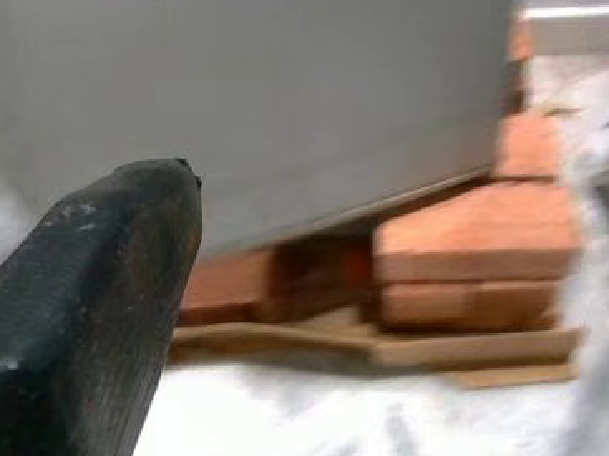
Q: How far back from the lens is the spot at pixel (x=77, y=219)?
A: 0.076 m
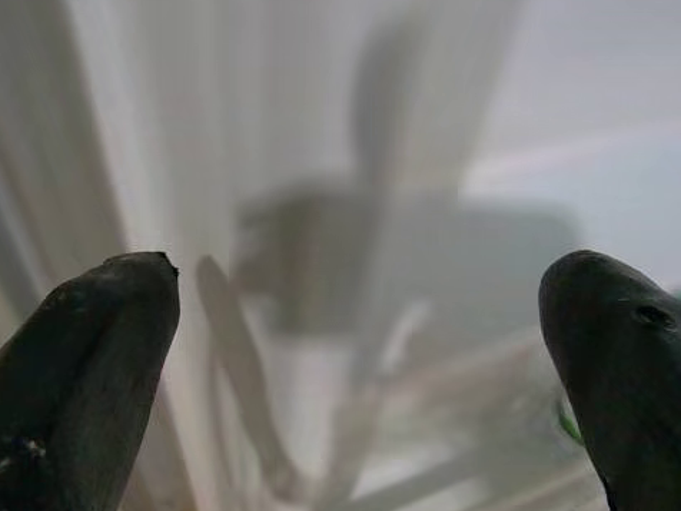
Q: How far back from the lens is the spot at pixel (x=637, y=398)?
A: 0.073 m
